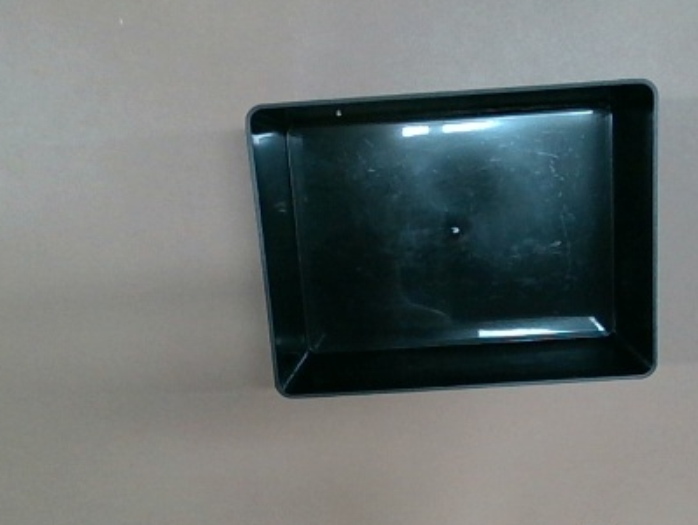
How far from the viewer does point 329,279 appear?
0.673 metres

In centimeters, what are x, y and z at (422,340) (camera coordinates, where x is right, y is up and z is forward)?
(7.4, -7.8, 66.9)

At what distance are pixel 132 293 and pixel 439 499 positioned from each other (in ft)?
1.242

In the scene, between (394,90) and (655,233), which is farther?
(394,90)

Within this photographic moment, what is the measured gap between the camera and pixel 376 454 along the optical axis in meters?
0.694

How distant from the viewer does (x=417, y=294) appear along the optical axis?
663mm

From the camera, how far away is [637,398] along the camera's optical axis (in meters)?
0.647

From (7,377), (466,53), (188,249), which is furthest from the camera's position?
(7,377)

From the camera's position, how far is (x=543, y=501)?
0.676 metres

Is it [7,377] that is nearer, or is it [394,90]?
[394,90]

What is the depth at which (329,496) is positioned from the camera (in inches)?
27.88

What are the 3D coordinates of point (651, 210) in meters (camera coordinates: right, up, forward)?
(0.254, 0.044, 0.546)

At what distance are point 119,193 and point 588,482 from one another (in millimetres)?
553

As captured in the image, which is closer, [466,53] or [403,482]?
[466,53]

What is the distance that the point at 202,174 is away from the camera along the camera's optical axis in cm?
67.6

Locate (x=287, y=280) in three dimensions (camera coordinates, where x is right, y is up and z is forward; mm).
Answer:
(-55, -18, 638)

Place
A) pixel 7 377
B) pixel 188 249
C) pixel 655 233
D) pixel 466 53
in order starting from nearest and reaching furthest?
pixel 655 233 → pixel 466 53 → pixel 188 249 → pixel 7 377

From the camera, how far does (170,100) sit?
26.37 inches

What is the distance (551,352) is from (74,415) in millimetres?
495

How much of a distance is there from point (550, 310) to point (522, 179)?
0.131 m

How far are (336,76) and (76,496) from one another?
20.46 inches

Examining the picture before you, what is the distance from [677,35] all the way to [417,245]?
30.7 centimetres

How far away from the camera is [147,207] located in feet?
2.259
